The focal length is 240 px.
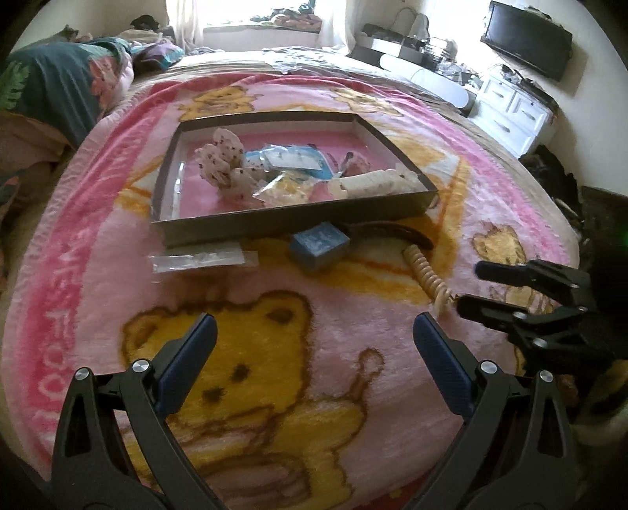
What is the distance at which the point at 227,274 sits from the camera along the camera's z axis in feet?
0.619

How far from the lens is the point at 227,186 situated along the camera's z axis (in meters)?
0.229

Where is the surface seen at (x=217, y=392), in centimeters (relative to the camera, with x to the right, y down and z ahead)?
(-6.3, 9.3, 12.9)

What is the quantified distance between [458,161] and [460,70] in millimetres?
1856

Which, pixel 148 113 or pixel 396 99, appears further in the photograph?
pixel 396 99

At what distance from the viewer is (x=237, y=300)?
17.6 cm

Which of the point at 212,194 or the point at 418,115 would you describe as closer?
the point at 212,194

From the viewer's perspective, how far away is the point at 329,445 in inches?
4.82

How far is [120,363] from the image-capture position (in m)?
0.122

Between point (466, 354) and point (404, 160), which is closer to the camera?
point (466, 354)

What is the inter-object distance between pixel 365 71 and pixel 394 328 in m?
1.296

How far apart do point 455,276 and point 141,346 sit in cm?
29.3

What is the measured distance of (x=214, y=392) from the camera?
128 millimetres

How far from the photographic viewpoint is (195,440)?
0.344ft

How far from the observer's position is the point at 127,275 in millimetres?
170

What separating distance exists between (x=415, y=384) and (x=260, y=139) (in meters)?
0.365

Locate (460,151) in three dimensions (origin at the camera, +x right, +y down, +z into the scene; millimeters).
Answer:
(353, -238, 470)
